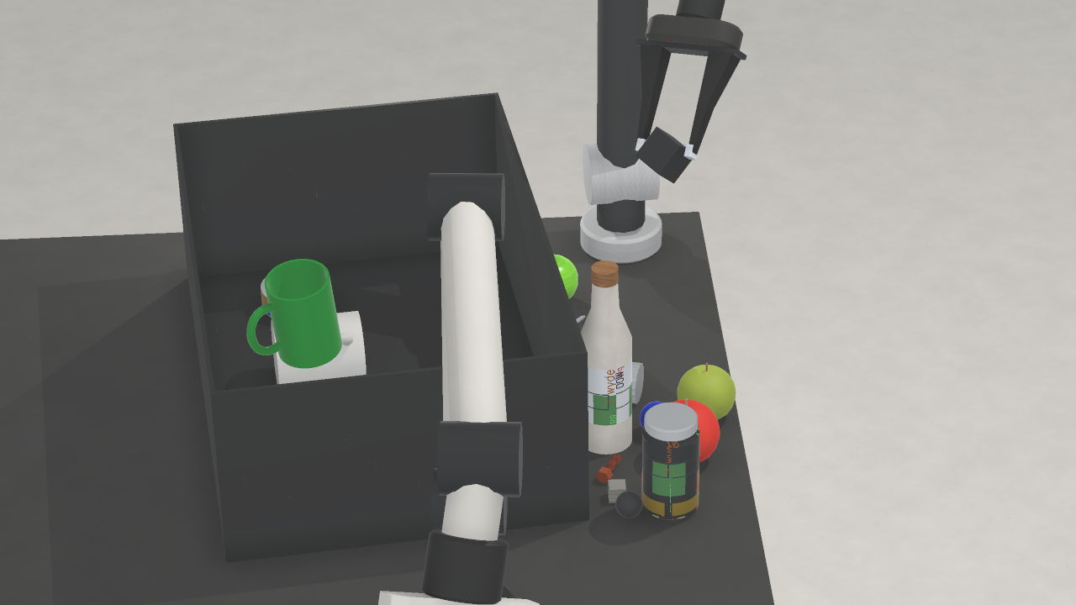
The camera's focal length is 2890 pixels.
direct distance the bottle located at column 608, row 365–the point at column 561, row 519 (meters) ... 0.2
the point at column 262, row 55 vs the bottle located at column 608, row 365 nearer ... bottle located at column 608, row 365
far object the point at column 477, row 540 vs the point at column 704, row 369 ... point at column 704, row 369
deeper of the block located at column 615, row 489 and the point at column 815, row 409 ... point at column 815, row 409
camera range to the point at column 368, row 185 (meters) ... 3.6
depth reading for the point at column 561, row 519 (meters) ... 3.2
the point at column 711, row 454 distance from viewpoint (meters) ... 3.3
